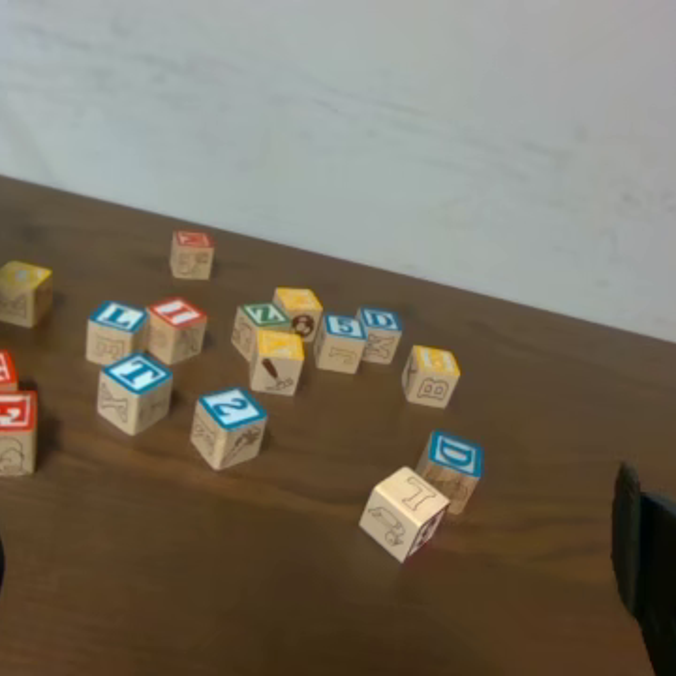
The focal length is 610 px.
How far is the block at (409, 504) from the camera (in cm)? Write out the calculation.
Actual size ≈ 3.9 cm
Opposite edges: (378, 540), (428, 484)
Size in pixels = √((428 - 378)² + (540 - 484)²) = 75 px
Distance from the camera = focal length × actual size / size in pixels = 610 × 3.9 / 75 = 31.7 cm
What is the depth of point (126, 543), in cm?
28.6
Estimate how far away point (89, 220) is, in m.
0.568
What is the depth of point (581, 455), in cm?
43.4
